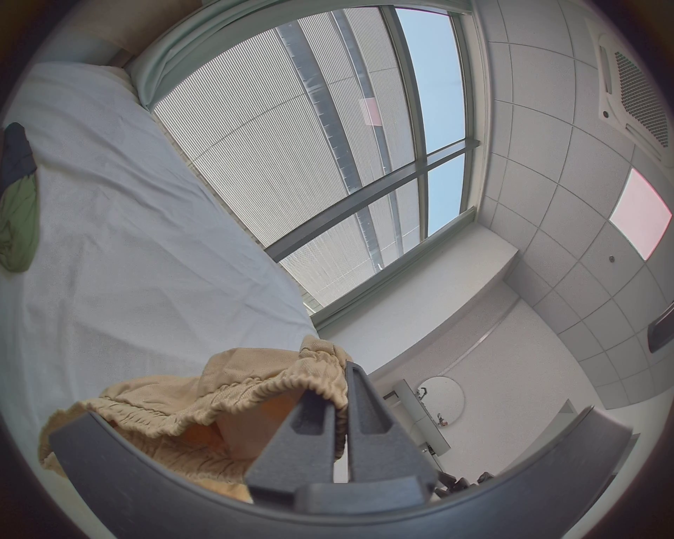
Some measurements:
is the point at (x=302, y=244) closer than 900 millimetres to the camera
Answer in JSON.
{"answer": false}
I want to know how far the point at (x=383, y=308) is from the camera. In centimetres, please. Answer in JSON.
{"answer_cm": 205.7}
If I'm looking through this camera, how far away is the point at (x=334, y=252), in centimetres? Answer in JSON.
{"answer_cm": 170.2}
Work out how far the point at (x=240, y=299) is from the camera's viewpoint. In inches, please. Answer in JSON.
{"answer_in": 24.5}
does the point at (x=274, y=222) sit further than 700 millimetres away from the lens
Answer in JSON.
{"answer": true}
